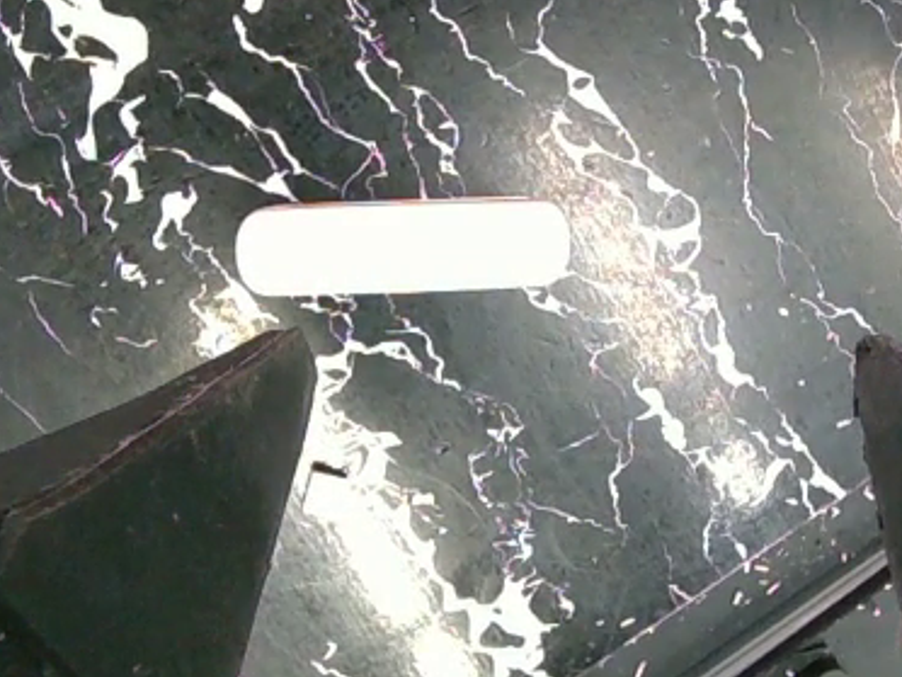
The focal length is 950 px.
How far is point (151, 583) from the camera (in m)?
0.10
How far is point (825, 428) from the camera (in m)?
0.39
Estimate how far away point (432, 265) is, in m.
0.30
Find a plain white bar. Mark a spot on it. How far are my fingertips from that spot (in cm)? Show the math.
Where the fingertips would meet: pixel (575, 357), depth ≈ 14.9 cm
Plain white bar: pixel (452, 243), depth ≈ 29.9 cm
Ahead = object depth - fingertip depth = 29.9 - 14.9 = 15.0 cm
Right of the fingertips ≈ -4.1 cm
Down from the fingertips ≈ -1.6 cm
Straight-line distance = √(ahead² + right² + down²) = √(15.0² + (-4.1)² + (-1.6)²) = 15.6 cm
